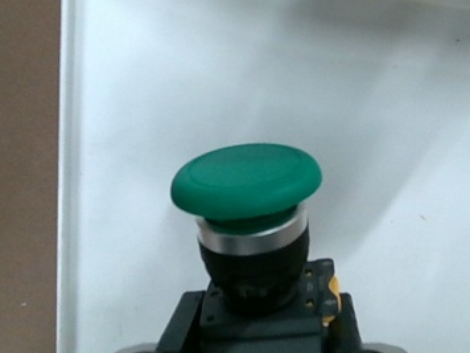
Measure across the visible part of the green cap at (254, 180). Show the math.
Physical span ≈ 3.8 cm
Edges: (172, 196), (319, 168)
Span in pixels = sqrt((319 - 172)^2 + (196 - 168)^2) = 150 px
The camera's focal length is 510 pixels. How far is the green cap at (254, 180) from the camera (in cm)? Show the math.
Depth = focal length * physical span / span in pixels = 510 * 3.8 / 150 = 12.9 cm
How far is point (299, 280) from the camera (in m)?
0.140
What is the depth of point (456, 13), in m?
0.180
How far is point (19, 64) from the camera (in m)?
0.239
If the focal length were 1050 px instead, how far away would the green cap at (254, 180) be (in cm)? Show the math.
Depth = focal length * physical span / span in pixels = 1050 * 3.8 / 150 = 26.6 cm
